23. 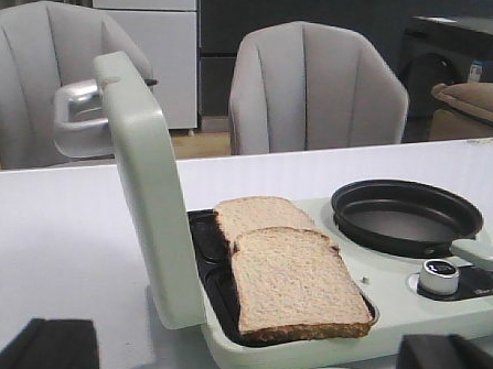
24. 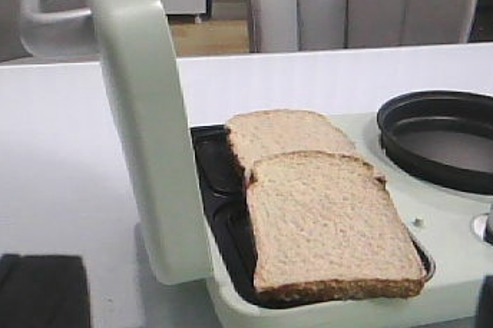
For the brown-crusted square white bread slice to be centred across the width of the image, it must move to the left.
